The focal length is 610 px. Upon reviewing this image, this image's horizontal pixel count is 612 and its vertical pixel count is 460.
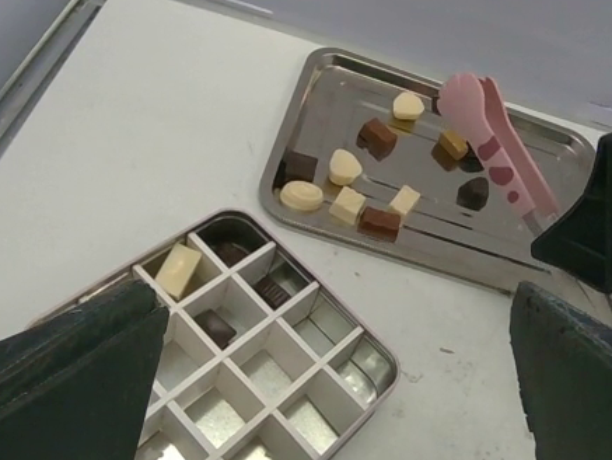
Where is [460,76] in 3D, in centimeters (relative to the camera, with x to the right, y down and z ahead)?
(11.9, -11.8, 45.7)

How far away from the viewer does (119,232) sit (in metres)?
0.50

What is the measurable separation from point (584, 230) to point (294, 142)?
299 mm

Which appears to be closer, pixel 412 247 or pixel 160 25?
pixel 412 247

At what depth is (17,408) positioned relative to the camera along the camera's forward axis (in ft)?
0.29

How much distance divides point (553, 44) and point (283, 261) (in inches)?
17.97

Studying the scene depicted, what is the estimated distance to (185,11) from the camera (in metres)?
0.68

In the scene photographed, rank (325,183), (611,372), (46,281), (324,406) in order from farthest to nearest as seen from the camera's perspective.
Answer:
(325,183) → (46,281) → (324,406) → (611,372)

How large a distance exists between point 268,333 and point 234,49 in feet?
1.17

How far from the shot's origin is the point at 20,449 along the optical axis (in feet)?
0.29

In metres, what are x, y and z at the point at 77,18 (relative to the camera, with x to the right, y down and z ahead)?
(-0.239, -0.223, 0.653)

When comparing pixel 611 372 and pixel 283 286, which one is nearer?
pixel 611 372

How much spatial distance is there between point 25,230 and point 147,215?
9.1cm

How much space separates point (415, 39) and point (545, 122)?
183mm

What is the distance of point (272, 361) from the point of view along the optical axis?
17.55 inches

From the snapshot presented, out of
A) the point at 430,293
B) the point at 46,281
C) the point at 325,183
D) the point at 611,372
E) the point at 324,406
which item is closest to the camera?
the point at 611,372

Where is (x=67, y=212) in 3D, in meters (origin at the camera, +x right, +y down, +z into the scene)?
(-0.189, -0.014, 0.499)

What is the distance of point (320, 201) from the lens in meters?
0.55

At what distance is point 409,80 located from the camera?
0.68 metres

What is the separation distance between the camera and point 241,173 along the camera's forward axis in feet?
1.84

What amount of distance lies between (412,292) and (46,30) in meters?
0.47

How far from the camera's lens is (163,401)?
368mm
